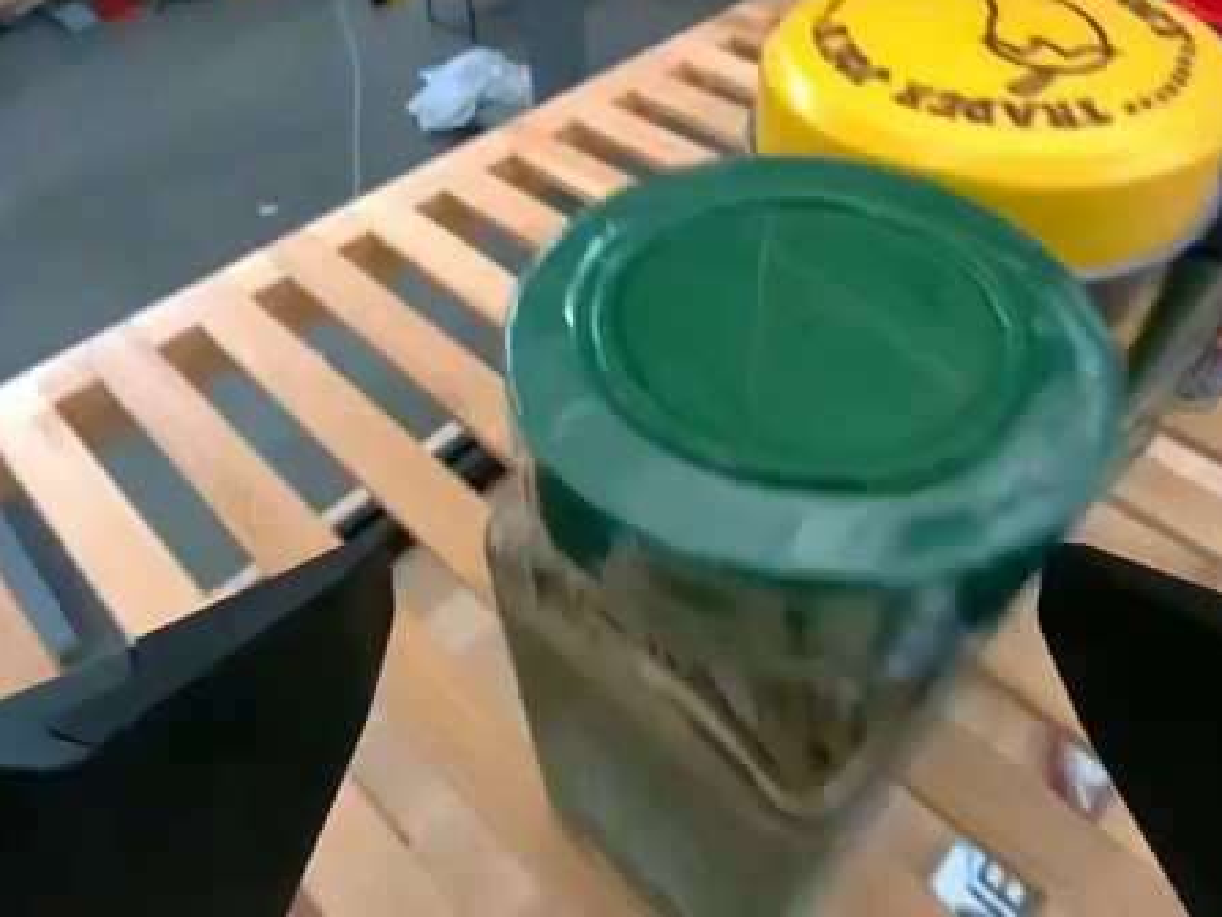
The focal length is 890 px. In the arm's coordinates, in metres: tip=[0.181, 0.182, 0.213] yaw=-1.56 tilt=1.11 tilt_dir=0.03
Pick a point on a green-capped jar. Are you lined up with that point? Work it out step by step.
Green-capped jar: at (795, 481)
Spot straight below the gripper: (695, 587)
Offset right in the picture ≈ 0.004 m
Offset up in the picture ≈ -0.025 m (measured in the arm's xy plane; from this camera angle, the point appears above the landing spot)
Picture right, in the arm's axes = (cos(yaw), sin(yaw)) = (cos(-1.56), sin(-1.56)) = (0.011, -1.000)
Picture up, in the arm's axes = (-sin(yaw), cos(yaw)) = (1.000, 0.011)
Move = offset right × picture right + offset up × picture up = 0.004 × (0.011, -1.000) + (-0.025) × (1.000, 0.011) = (-0.025, -0.004) m
Target = tip + move = (0.181, 0.182) + (-0.025, -0.004) = (0.156, 0.178) m
Length of the move = √((-0.025)² + (-0.004)²) = 0.025 m
Lined up (within 0.02 m)? 0.025 ≥ 0.02, so no
